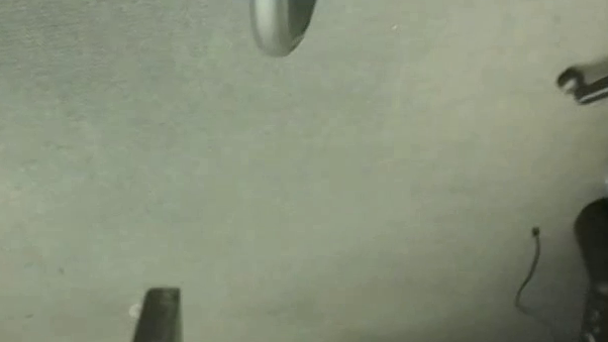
How far does the surface at [560, 144] lie from the point of view of this shot, in feet? Answer in JSON.
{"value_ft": 7.9}

the depth at the surface at [225, 303], in feet? Answer in JSON.
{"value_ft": 9.7}

Any idea how far the surface at [225, 303] is from the surface at [467, 334], in feet? Answer in JSON.
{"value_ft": 4.1}

At what distance from the camera does the surface at [148, 324] appear, in feet? Answer in JSON.
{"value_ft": 0.4}

Depth of the surface at [467, 334] minus depth of the surface at [117, 305], in feet? Answer in JSON.
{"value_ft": 2.3}

